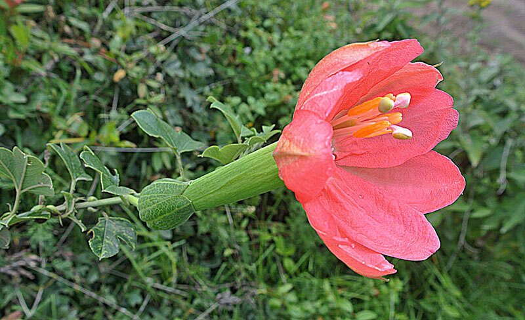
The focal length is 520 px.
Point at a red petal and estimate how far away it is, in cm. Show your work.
Pixel: (375, 218)
Edge pixels: (323, 190), (436, 249)
Size in the image = √((436 - 323)² + (249 - 190)²) = 127 px
Real size ≈ 4.7 cm
Depth = focal length × real size / size in the image = 520 × 4.7 / 127 = 19.2 cm
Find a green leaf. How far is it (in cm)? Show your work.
Pixel: (165, 132)
Edge pixels: (132, 113), (196, 149)
Size in the image = √((196 - 132)² + (149 - 113)²) = 73 px
Real size ≈ 3.3 cm
Depth = focal length × real size / size in the image = 520 × 3.3 / 73 = 23.5 cm
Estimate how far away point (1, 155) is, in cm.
20.3
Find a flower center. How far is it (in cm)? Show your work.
Pixel: (374, 118)
Edge pixels: (333, 128), (407, 106)
Size in the image = √((407 - 333)² + (128 - 106)²) = 77 px
Real size ≈ 2.9 cm
Depth = focal length × real size / size in the image = 520 × 2.9 / 77 = 19.6 cm
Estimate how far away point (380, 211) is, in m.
0.20
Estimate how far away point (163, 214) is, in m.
0.19
